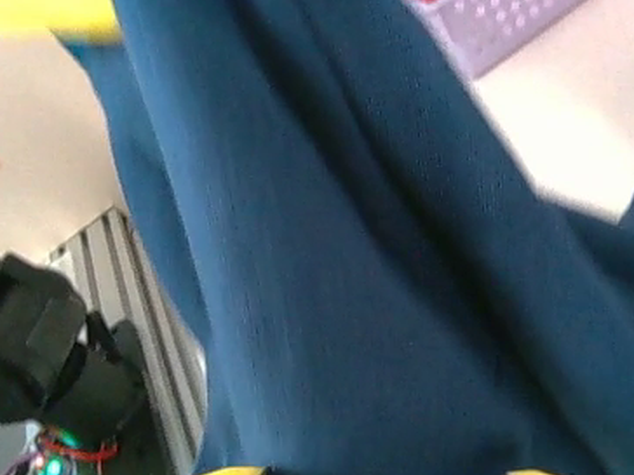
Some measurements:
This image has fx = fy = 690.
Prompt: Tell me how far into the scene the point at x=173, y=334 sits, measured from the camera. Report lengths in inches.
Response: 22 inches

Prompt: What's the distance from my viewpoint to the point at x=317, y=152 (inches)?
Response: 4 inches

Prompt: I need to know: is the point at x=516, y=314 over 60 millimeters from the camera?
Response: Yes

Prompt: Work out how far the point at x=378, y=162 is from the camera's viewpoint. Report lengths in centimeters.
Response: 11 centimeters

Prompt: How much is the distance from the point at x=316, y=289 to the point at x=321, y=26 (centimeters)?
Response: 4 centimeters

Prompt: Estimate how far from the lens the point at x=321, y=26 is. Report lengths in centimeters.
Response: 10 centimeters

